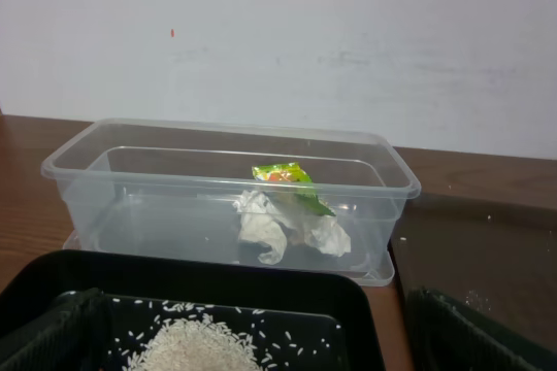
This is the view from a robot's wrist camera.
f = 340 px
Operator: how much do i slide the jaws over and up or down so they're lined up on the black tray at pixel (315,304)
In mm, please. Return JSON. Use signs: + is right and down.
Robot: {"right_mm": 50, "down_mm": 146}
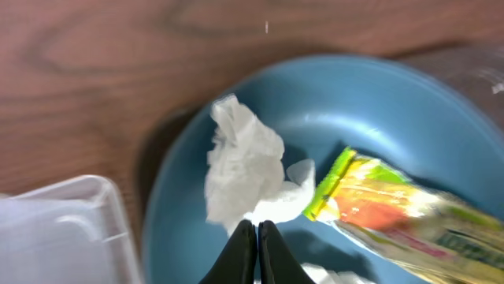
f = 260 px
Operator: how much do i slide the jaws over and up or down so they're lined up on the dark blue plate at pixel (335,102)
In mm, please. Return JSON. Count right and down as positive.
Robot: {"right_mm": 55, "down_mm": -22}
